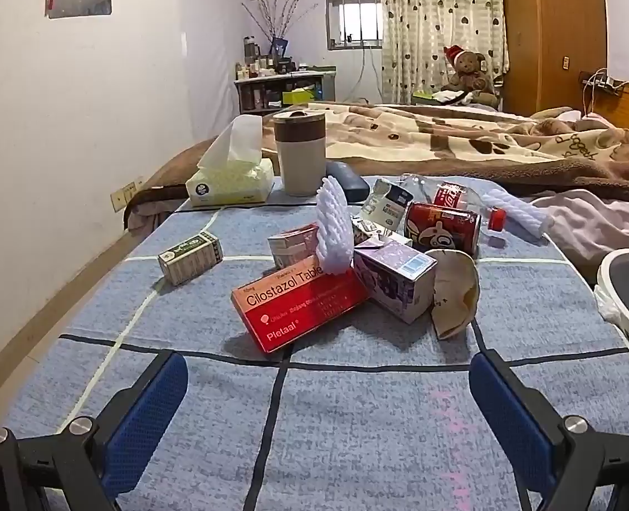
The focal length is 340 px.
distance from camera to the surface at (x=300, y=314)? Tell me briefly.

The camera is separated from the surface at (x=300, y=314) by 28 cm.

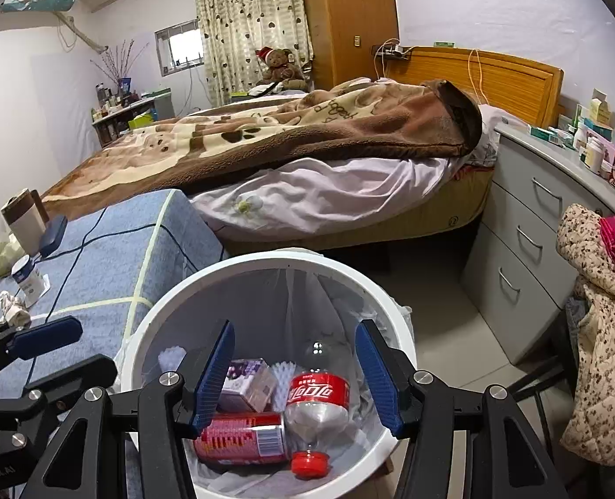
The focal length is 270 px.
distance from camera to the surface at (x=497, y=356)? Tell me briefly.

The camera is separated from the surface at (x=497, y=356) by 62 cm.

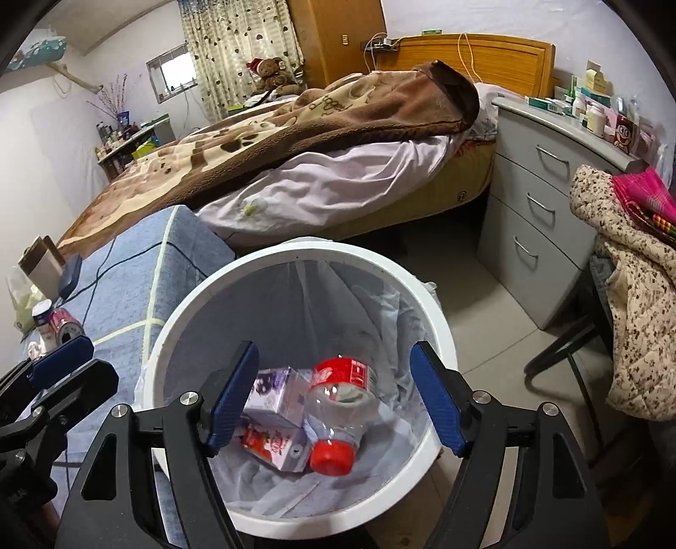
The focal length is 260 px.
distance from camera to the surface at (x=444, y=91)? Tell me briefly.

The camera is separated from the surface at (x=444, y=91) by 52 cm.

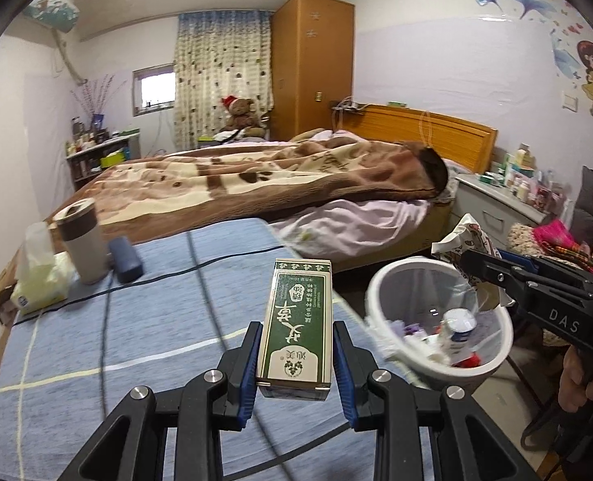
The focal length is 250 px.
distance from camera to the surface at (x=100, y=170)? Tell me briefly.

The camera is separated from the surface at (x=100, y=170) by 173 cm.

